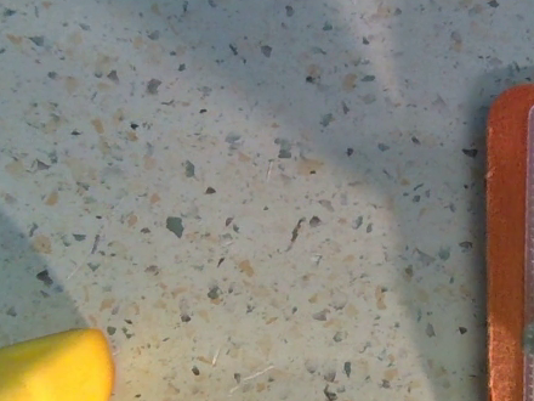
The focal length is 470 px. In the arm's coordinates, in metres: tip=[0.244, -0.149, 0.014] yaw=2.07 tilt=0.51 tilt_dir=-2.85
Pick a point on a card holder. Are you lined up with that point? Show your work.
Card holder: at (505, 283)
Spot straight below the gripper: (338, 349)
Offset right in the image ~ 0.036 m
Offset up in the image ~ 0.013 m
Image right, in the arm's axes = (cos(yaw), sin(yaw)) = (cos(2.07), sin(2.07)) = (-0.479, 0.878)
Image up, in the arm's axes = (-sin(yaw), cos(yaw)) = (-0.878, -0.479)
Move = offset right * image right + offset up * image up = 0.036 * (-0.479, 0.878) + 0.013 * (-0.878, -0.479) = (-0.029, 0.025) m
New position = tip + move = (0.244, -0.149) + (-0.029, 0.025) = (0.215, -0.124) m
Distance to move = sqrt((-0.029)**2 + 0.025**2) = 0.038 m
Lined up (within 0.02 m)? 0.038 >= 0.02, so no
